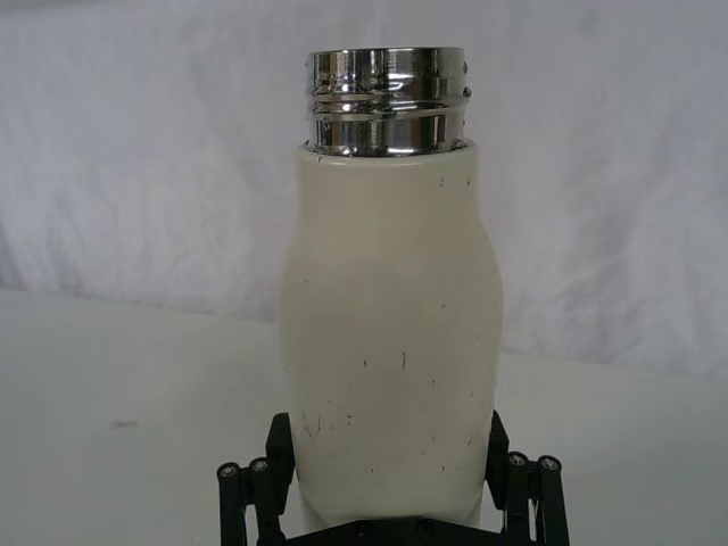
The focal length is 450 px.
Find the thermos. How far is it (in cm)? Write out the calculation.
Location: (394, 341)
Opposite edges: (385, 48), (395, 516)
Apparent size = √((395 - 385)² + (516 - 48)²) = 468 px
Actual size ≈ 12.9 cm
Depth = focal length × actual size / apparent size = 450 × 12.9 / 468 = 12.4 cm
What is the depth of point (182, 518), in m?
0.249
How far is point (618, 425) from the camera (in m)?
0.308
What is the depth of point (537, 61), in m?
0.358
